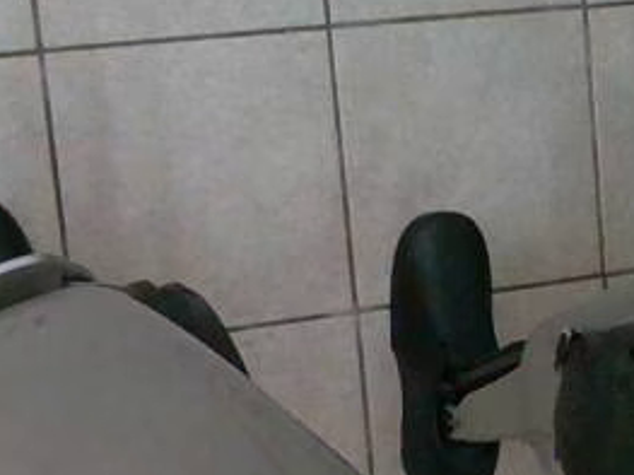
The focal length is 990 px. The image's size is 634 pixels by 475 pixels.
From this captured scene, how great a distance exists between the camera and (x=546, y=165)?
723mm

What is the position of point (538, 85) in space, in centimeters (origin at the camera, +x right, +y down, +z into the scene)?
(15.1, -10.5, 71.8)

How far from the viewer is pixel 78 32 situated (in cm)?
61.2

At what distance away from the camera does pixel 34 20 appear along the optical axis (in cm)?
60.2

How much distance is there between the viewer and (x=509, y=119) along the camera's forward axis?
2.338 ft

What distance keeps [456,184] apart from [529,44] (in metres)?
0.11

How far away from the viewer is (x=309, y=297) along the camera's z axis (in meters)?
0.67

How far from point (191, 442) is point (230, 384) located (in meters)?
0.03

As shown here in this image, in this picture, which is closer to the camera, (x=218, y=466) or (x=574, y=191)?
(x=218, y=466)

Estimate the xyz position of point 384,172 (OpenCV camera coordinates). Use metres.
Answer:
(0.044, -0.044, 0.686)

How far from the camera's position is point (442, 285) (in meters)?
0.68

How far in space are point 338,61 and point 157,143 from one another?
0.13 m

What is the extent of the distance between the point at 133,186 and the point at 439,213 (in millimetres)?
210

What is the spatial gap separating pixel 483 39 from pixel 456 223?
0.418 feet

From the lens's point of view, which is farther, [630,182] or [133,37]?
[630,182]

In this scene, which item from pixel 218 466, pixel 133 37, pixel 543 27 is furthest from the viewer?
pixel 543 27

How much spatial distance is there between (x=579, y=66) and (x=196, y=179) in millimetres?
285

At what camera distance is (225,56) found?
2.116 feet

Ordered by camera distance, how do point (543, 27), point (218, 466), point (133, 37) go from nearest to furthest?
point (218, 466)
point (133, 37)
point (543, 27)

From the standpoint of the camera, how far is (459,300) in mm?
674

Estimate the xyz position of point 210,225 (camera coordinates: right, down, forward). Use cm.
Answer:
(-7.1, -0.8, 64.9)

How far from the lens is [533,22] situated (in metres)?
0.71
